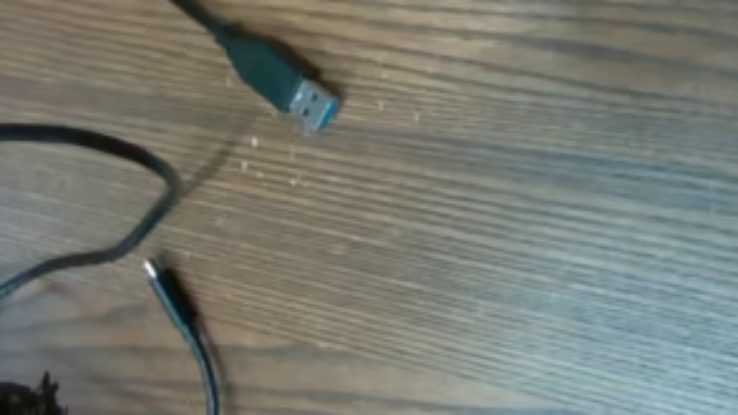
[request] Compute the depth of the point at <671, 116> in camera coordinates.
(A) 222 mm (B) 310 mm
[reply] A
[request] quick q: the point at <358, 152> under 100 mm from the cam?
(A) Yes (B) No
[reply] B
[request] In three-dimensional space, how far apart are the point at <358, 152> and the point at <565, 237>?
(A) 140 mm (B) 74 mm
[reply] B
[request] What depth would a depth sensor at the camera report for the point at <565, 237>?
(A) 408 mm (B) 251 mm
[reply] B
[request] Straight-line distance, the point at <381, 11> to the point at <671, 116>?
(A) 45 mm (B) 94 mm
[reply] B
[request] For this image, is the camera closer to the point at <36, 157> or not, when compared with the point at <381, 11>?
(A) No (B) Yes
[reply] A
